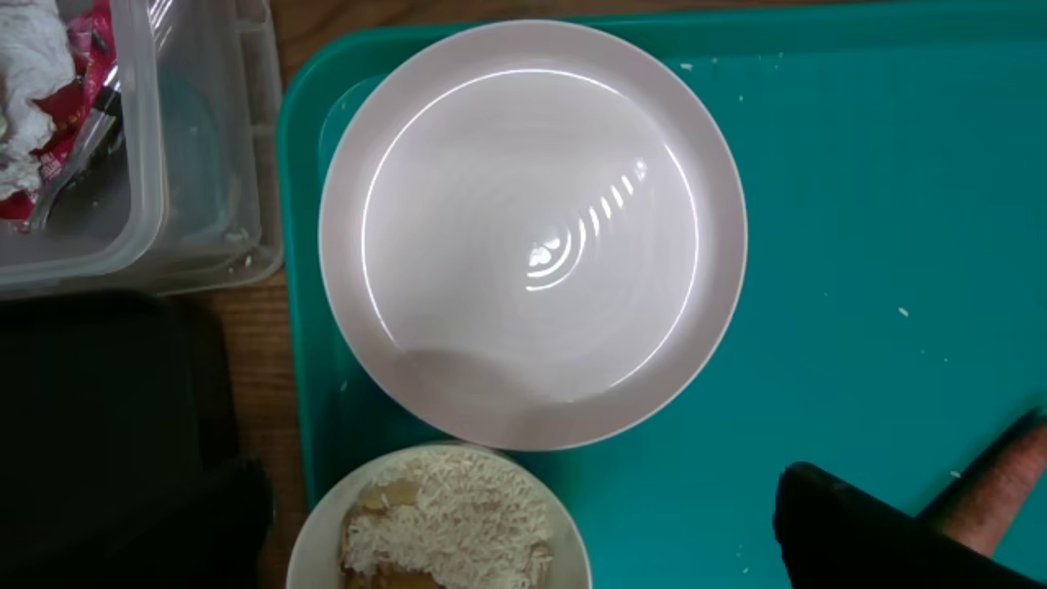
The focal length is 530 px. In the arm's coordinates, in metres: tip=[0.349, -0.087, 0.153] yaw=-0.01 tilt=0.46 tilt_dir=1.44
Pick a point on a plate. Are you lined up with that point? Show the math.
Plate: at (532, 229)
Where the gripper would land: (504, 367)
Offset right in the picture ≈ 0.012 m
Offset up in the picture ≈ 0.064 m
Picture right, in the arm's axes = (cos(yaw), sin(yaw)) = (cos(-0.01), sin(-0.01)) = (1.000, -0.010)
Picture up, in the arm's axes = (-sin(yaw), cos(yaw)) = (0.010, 1.000)
Move = offset right × picture right + offset up × picture up = 0.012 × (1.000, -0.010) + 0.064 × (0.010, 1.000) = (0.013, 0.064) m
New position = tip + move = (0.349, -0.087) + (0.013, 0.064) = (0.362, -0.023) m
Distance to move = √(0.013² + 0.064²) = 0.065 m
Lined up (within 0.02 m)? 0.065 ≥ 0.02, so no
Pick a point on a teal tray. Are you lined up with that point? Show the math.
Teal tray: at (885, 195)
Where the gripper would land: (504, 367)
Offset right in the picture ≈ 0.187 m
Offset up in the picture ≈ 0.085 m
Picture right, in the arm's axes = (cos(yaw), sin(yaw)) = (cos(-0.01), sin(-0.01)) = (1.000, -0.010)
Picture up, in the arm's axes = (-sin(yaw), cos(yaw)) = (0.010, 1.000)
Move = offset right × picture right + offset up × picture up = 0.187 × (1.000, -0.010) + 0.085 × (0.010, 1.000) = (0.188, 0.083) m
New position = tip + move = (0.349, -0.087) + (0.188, 0.083) = (0.537, -0.004) m
Distance to move = √(0.188² + 0.083²) = 0.206 m
Lined up (within 0.02 m)? 0.206 ≥ 0.02, so no
